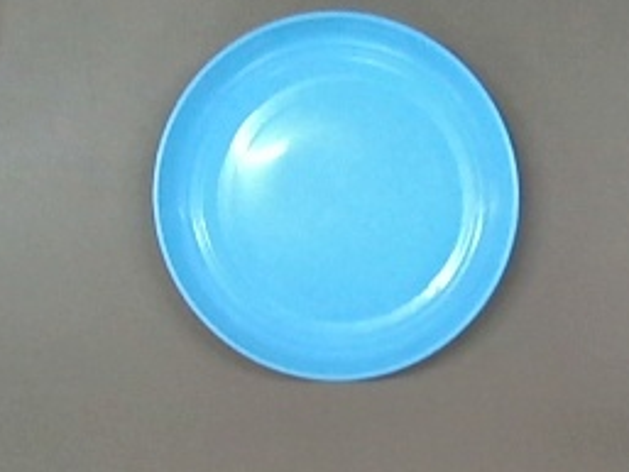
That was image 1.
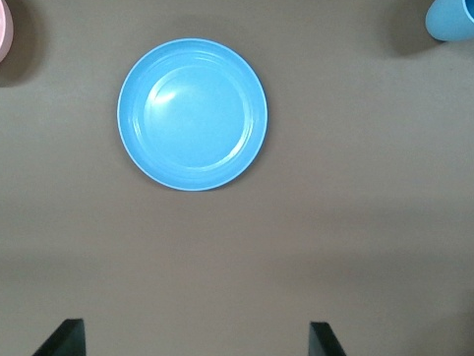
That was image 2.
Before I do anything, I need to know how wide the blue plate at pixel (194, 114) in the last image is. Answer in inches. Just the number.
8.0
